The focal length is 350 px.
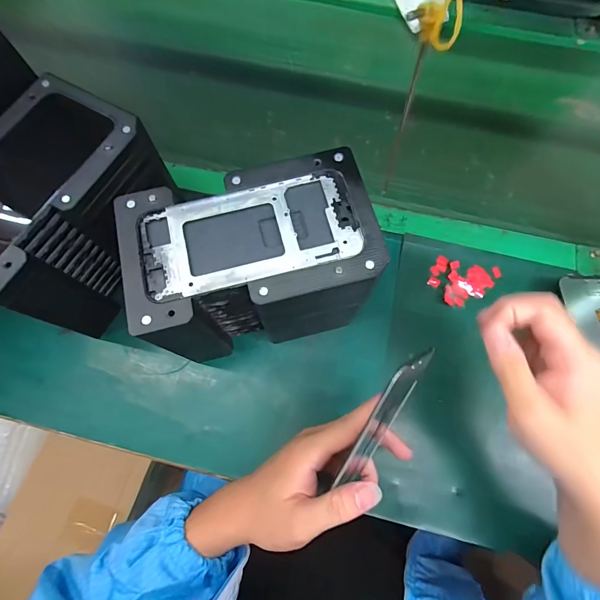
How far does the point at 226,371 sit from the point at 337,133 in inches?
14.00

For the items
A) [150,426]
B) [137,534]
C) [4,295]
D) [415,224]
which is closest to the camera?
[4,295]

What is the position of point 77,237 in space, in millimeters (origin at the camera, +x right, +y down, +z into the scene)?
(-204, -57, 317)

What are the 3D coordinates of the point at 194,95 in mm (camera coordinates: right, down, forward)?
(-152, -295, 497)

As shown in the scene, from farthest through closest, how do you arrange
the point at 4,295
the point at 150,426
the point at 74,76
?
the point at 74,76, the point at 150,426, the point at 4,295

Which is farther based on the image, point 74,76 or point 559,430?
point 74,76

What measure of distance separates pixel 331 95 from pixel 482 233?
292 mm

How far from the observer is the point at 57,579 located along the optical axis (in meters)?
0.32

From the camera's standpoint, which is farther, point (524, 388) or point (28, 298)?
point (28, 298)

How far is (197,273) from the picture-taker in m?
0.25

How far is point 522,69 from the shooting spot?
550mm

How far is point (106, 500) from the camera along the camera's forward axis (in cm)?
49.2

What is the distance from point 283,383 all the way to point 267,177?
0.21 metres

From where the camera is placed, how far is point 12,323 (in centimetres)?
38.5

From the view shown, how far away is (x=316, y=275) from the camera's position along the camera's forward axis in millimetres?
245

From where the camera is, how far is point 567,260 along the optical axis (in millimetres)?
411

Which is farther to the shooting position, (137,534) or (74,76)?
(74,76)

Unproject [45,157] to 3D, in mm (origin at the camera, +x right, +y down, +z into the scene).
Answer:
(-261, -145, 354)

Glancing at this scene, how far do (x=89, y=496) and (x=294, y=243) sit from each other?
490 millimetres

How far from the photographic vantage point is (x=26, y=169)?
1.083 feet

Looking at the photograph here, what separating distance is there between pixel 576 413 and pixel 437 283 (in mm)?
205

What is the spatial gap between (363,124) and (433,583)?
1.834 ft

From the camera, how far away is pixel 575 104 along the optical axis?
0.50m
